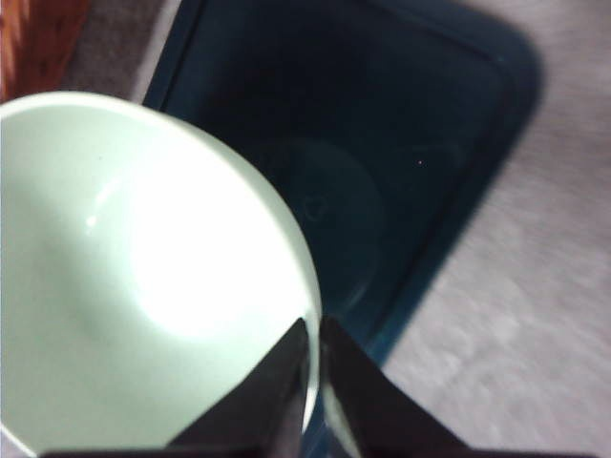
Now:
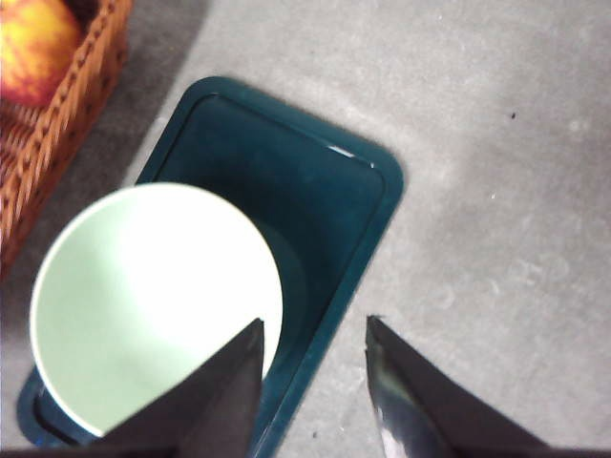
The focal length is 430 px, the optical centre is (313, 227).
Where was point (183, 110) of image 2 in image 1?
out of view
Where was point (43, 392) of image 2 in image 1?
hidden
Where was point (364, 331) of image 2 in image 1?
[459, 306]
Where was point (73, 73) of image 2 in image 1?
out of view
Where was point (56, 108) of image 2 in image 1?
out of view
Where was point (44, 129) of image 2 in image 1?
[2, 19]
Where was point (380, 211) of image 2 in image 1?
[499, 133]
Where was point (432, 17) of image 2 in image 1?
out of view
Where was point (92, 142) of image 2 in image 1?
[90, 34]
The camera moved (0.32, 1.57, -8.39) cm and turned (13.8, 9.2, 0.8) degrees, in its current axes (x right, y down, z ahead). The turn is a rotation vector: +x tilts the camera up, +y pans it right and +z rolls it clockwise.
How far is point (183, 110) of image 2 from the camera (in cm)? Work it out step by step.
Same point in image 1: out of view, so can't triangulate
Depth by eye ≈ 29.3 cm
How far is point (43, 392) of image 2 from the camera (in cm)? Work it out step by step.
Same point in image 1: hidden, so can't triangulate
Depth by eye ≈ 28.1 cm
